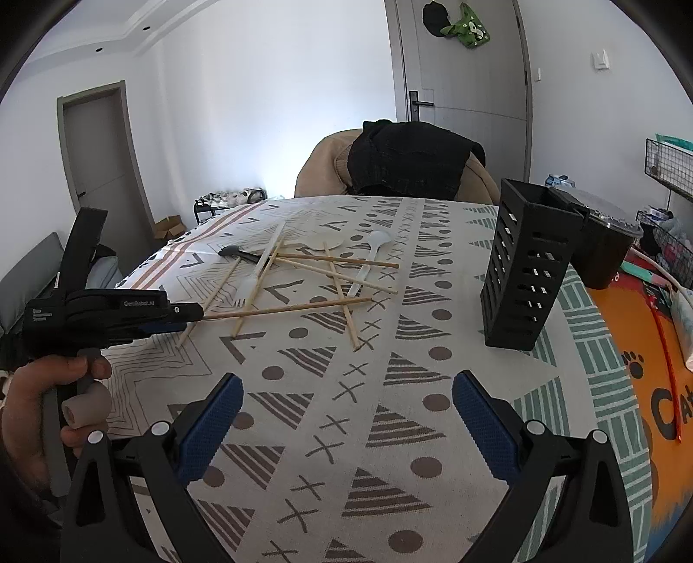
- Estimate, in the real 3D scene, the distance from the spot at (259, 179) to the spot at (239, 318). Answer in millimeters. Just the number.
= 1933
- What's the camera depth reading for the spot at (403, 92) (millimeters)? Just the number.
= 1237
- The spot at (487, 357) is how far from the spot at (403, 92) (millimeters)? Just the number.
= 1681
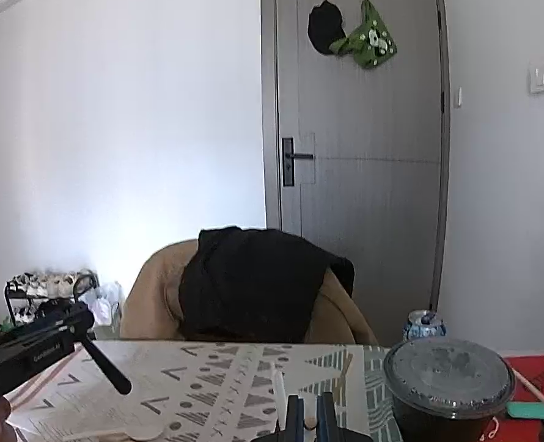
- Estimate, in the real 3D scene, the distance from the spot at (85, 52) to the spot at (297, 131). Answer in millimeters. Just the number.
= 1274
- What's the camera depth reading for the spot at (374, 300) (millimeters)? Just the number.
= 1871
- The spot at (439, 182) is how far from the spot at (439, 260) (millimeters)? Just the number.
= 407
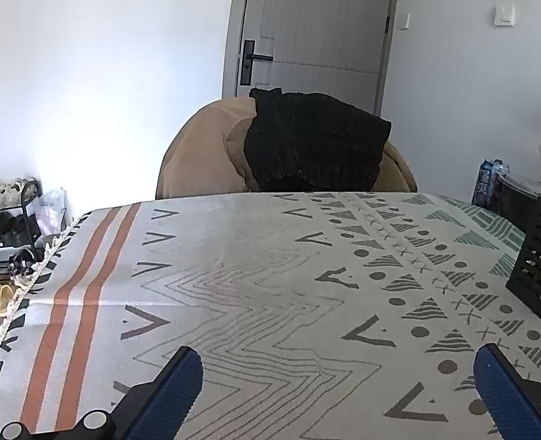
- Estimate, in the real 3D scene, the distance from the spot at (316, 290) to the spot at (94, 140). Answer in millimeters. Just the number.
= 1643
- What's the camera depth reading for the spot at (474, 288) (millimeters)? Just the number.
= 334
- The spot at (474, 288) is how far from the spot at (234, 244) (millimeters)? Just the number.
= 286
